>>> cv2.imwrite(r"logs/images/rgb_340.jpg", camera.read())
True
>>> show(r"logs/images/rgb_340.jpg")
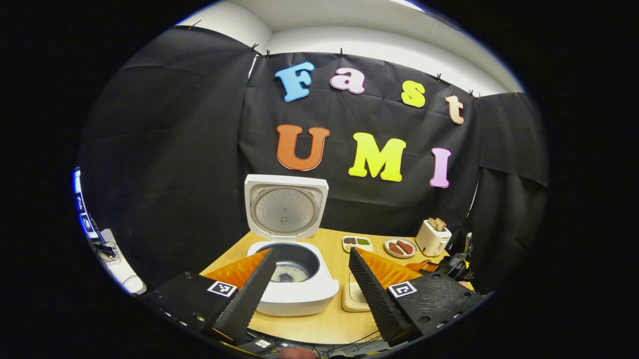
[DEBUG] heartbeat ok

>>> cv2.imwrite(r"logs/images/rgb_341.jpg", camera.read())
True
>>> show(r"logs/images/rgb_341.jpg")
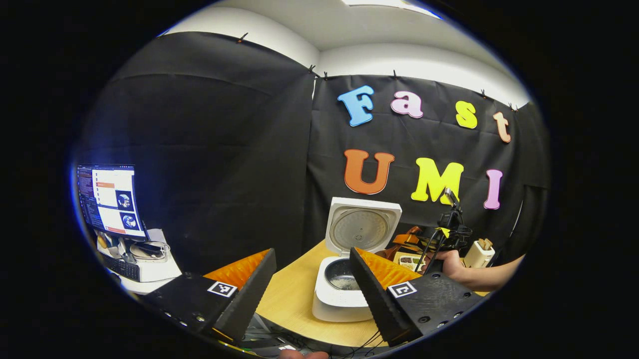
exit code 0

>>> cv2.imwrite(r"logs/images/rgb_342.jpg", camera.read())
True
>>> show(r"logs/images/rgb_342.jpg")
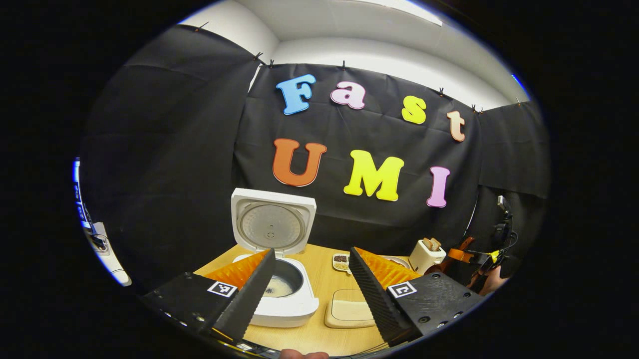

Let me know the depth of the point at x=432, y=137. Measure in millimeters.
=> 843 millimetres
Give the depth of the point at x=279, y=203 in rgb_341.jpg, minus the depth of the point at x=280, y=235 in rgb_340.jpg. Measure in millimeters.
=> 466 millimetres
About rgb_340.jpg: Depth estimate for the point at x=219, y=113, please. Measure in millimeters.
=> 755 millimetres
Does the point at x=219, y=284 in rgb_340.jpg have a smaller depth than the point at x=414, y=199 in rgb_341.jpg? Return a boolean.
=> True
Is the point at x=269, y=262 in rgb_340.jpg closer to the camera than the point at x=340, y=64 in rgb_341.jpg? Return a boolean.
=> True
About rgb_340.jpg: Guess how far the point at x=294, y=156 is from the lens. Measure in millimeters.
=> 996 millimetres
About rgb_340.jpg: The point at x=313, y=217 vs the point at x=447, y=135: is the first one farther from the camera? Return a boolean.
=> False
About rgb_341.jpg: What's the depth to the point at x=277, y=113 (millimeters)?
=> 904 millimetres
